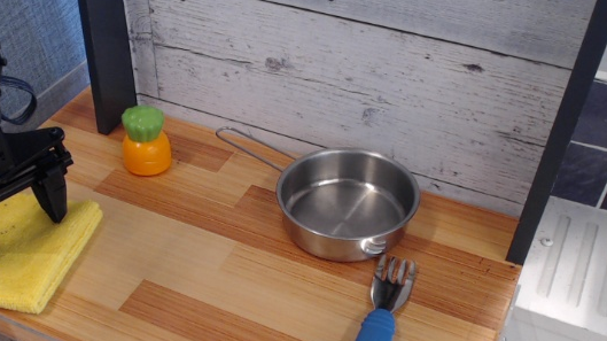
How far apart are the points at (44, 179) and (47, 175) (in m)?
0.004
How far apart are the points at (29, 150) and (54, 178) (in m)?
0.026
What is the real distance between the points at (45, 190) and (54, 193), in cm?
0.6
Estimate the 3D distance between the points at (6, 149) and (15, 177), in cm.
3.6
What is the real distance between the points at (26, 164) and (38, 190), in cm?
3.5
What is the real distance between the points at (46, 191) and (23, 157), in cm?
3.4
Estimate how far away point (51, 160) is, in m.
0.456
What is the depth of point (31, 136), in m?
0.449
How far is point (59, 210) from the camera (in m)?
0.487
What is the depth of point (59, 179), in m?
0.463
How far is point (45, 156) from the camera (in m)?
0.454
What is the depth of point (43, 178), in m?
0.453
